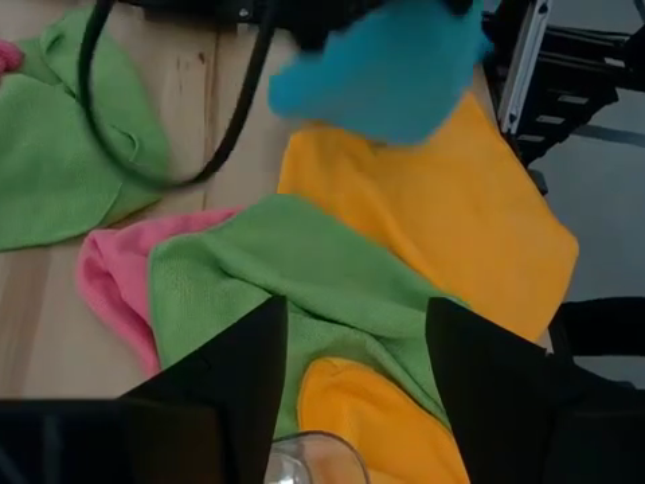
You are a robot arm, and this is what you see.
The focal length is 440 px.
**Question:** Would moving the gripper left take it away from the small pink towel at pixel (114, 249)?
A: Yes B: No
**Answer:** B

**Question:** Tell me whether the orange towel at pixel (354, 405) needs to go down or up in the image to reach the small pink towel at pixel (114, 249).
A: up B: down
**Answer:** A

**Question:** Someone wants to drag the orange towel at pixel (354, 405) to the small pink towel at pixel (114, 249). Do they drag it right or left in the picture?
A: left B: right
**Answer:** A

